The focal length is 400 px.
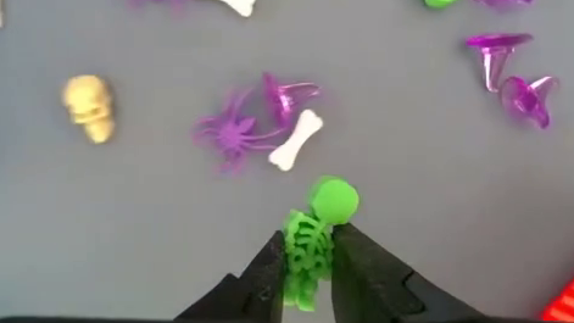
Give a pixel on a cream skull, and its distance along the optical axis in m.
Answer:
(90, 107), 0.140 m

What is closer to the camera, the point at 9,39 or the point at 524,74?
the point at 9,39

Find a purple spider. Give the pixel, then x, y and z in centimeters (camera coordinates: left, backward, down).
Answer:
(230, 134), at (2.2, -15.3, -1.0)

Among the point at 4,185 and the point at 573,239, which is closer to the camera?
the point at 4,185

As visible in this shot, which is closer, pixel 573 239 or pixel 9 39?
pixel 9 39

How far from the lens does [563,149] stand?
17.0cm

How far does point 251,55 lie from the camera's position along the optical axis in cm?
15.5

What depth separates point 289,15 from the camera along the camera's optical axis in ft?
0.51

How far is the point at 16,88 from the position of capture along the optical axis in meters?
0.15

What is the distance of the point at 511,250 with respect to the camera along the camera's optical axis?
0.560 ft

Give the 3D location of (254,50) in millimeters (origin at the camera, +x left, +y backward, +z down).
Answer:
(13, -155, -43)

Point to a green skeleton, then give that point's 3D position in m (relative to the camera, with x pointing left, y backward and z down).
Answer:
[306, 254], at (-0.005, -0.099, 0.023)

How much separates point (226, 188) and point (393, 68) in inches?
3.20

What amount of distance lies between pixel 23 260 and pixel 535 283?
213 mm

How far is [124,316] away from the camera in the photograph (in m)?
0.15

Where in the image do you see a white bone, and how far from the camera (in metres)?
(295, 140), 0.155 metres

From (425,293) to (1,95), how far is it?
163 mm

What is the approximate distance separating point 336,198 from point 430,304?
0.140 ft

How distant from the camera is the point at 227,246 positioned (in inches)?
6.22

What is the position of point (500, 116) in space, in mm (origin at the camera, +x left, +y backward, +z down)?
(-85, -167, -18)

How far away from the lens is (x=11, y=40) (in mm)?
144
